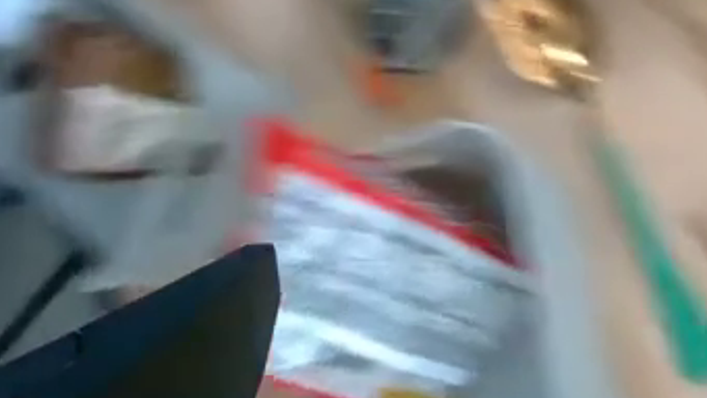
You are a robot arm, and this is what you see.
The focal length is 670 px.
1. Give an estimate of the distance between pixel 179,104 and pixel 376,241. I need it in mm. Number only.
161
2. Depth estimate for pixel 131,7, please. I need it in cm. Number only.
37.8
